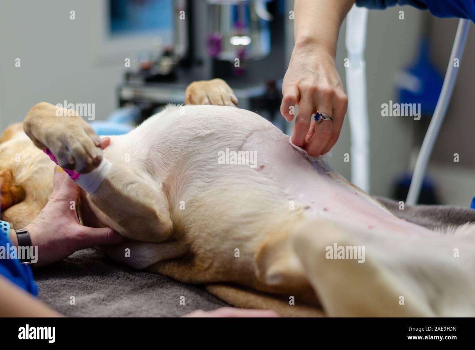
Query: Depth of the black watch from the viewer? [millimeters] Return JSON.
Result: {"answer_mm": 1075}
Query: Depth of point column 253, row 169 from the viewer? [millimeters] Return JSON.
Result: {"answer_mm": 1073}
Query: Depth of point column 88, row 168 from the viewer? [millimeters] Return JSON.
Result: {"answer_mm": 1020}
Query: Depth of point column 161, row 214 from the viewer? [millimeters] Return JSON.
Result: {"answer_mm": 1072}
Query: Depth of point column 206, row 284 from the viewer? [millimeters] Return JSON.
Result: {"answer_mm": 1069}
